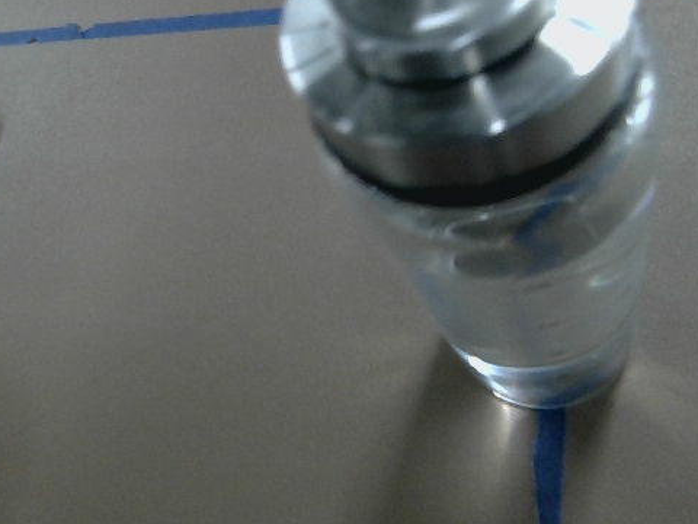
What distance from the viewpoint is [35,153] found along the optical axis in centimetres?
34.5

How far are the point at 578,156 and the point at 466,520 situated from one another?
162mm

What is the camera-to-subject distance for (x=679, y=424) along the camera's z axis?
0.216 m

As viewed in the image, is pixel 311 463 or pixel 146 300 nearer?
pixel 311 463

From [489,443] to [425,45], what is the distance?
6.86 inches

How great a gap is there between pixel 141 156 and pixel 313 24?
0.244 metres

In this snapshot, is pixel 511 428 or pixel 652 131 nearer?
pixel 511 428

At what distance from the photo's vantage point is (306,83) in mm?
97

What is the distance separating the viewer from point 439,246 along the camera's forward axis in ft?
0.367

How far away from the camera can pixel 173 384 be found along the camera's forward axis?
274 millimetres

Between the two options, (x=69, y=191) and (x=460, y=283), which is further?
(x=69, y=191)

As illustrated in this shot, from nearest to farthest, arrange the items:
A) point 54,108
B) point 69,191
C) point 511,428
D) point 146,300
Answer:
1. point 511,428
2. point 146,300
3. point 69,191
4. point 54,108

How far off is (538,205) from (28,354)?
268mm

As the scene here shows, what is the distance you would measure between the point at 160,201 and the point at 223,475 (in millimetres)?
128

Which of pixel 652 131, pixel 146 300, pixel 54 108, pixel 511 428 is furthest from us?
pixel 54 108

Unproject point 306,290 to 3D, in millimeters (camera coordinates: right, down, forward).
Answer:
(-17, 11, 271)

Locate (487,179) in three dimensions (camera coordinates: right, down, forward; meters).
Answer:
(0.020, -0.012, 0.095)

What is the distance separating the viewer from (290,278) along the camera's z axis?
0.275 metres

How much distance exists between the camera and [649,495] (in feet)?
0.694

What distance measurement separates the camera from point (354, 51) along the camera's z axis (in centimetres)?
9.1

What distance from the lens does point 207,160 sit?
1.017ft

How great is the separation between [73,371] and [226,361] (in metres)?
0.073

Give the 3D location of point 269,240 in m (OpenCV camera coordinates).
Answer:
(-0.034, -0.009, 0.285)
